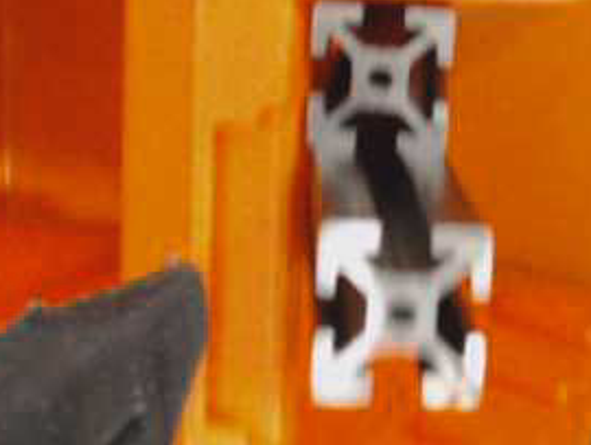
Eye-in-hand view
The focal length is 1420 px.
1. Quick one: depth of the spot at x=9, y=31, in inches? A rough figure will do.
15 in
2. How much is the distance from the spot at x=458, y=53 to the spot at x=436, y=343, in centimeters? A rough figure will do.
20 cm
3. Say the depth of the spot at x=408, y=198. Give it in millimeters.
183 mm
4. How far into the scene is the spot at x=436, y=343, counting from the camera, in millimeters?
166 mm
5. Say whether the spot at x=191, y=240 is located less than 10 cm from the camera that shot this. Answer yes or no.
no
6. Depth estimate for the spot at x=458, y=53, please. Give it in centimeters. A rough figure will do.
35 cm
